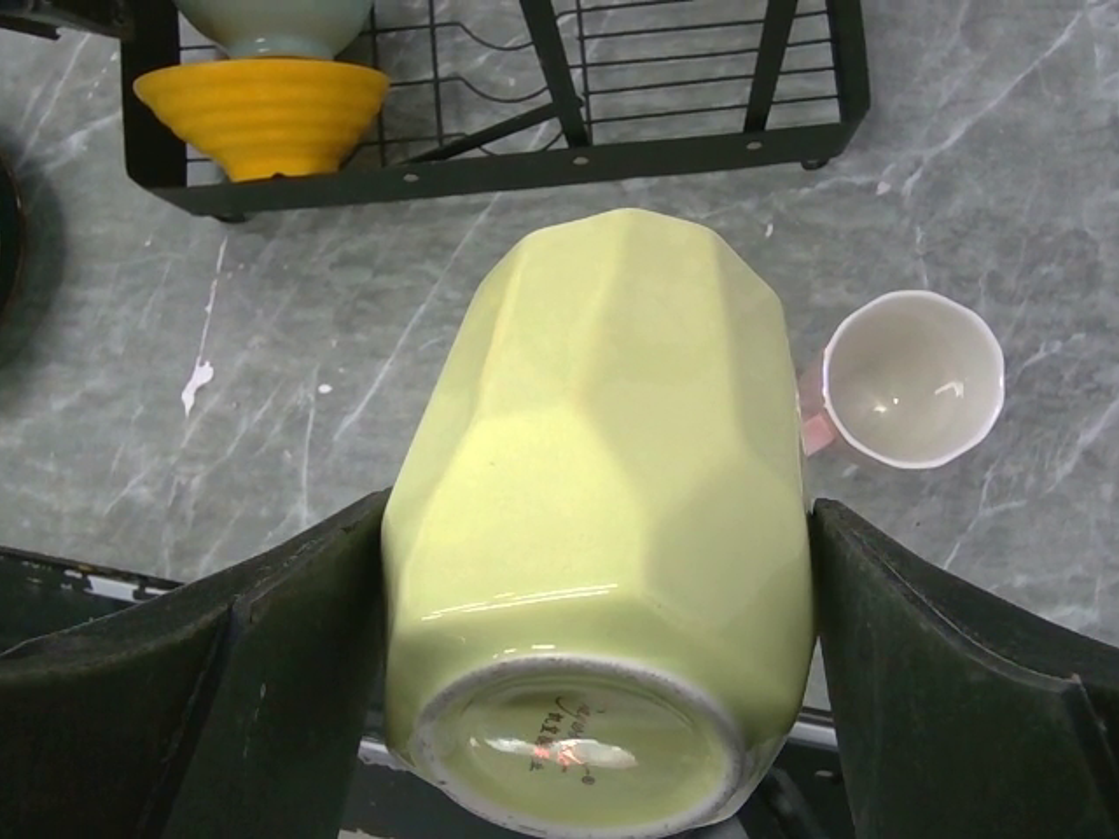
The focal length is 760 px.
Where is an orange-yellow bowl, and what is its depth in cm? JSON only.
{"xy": [277, 114], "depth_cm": 39.0}
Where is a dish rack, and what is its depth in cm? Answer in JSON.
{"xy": [616, 77], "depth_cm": 47.7}
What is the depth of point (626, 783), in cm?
11.6
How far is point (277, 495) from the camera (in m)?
0.467
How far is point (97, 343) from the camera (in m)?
0.478
